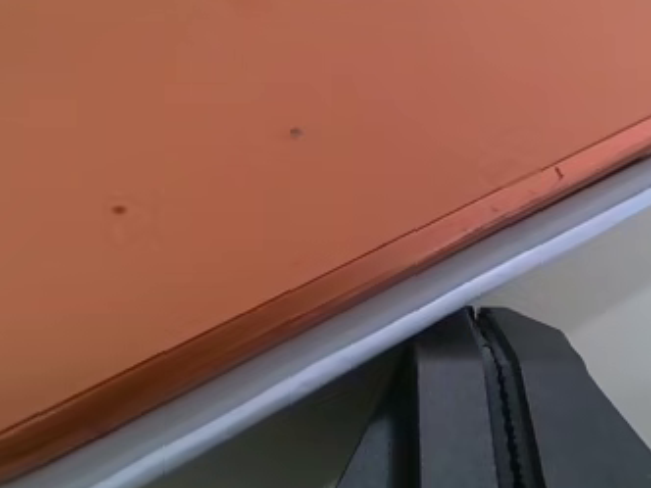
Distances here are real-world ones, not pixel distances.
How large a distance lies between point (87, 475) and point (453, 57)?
0.060 metres

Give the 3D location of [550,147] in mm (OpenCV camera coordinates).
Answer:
(27, -11, 90)

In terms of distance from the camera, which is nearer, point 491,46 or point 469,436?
point 469,436

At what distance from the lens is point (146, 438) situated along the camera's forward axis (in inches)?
3.09

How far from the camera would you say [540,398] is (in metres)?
0.069

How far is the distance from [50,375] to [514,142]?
5.5 cm

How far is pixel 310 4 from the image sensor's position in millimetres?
89

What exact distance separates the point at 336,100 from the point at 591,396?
0.041 m

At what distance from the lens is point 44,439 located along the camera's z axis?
0.234 ft

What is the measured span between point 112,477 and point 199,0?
0.051 m

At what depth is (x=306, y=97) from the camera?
0.281 feet

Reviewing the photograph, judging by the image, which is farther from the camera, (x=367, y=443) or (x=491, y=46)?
(x=491, y=46)

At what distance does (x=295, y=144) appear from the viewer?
0.275 feet

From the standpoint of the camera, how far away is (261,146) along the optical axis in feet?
0.272

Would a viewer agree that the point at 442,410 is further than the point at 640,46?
No

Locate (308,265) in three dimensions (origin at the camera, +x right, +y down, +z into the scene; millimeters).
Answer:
(-2, 2, 80)

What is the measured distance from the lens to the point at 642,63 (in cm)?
9.7

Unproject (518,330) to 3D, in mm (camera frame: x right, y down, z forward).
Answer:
(21, 9, 81)

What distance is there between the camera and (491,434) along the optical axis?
6.7cm
